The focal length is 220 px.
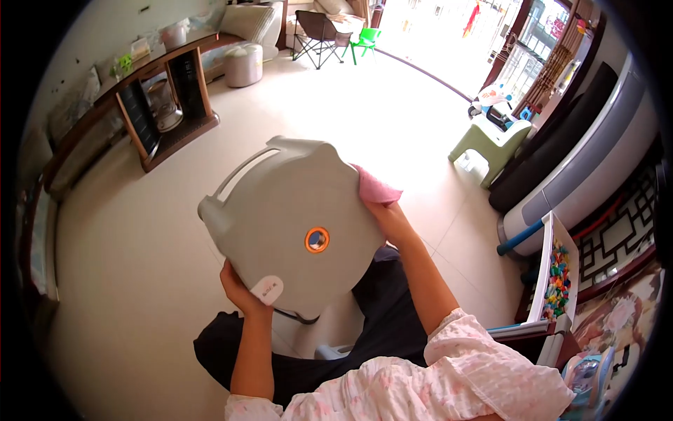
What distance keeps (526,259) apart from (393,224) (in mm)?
1445

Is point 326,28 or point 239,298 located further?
point 326,28

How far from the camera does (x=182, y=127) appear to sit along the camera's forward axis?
1.048 meters

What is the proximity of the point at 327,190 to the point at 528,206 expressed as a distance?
1253 mm

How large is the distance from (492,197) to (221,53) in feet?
8.180

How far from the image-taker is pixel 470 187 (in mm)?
1290

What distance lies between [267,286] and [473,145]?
1459 mm

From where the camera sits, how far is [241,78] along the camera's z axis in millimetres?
1372

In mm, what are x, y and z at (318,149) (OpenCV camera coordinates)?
(-33, -89, 291)

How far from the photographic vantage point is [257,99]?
148.6 centimetres

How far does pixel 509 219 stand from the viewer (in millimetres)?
1084

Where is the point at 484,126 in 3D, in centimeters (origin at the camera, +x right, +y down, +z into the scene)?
(114.0, -69.8, 135.9)

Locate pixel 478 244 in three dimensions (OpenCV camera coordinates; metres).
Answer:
(0.799, 0.177, 1.081)

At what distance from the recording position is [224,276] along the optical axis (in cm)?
27.8

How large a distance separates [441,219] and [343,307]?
712mm

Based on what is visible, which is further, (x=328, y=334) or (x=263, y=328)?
(x=328, y=334)

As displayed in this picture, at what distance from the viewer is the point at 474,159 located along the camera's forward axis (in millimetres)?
1536

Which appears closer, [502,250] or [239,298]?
[239,298]

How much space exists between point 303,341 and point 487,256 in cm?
109.4

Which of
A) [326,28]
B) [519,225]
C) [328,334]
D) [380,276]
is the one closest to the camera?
[380,276]

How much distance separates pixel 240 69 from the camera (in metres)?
1.291

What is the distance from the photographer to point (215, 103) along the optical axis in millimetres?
1361

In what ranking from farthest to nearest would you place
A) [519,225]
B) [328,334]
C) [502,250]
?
[502,250] > [519,225] > [328,334]
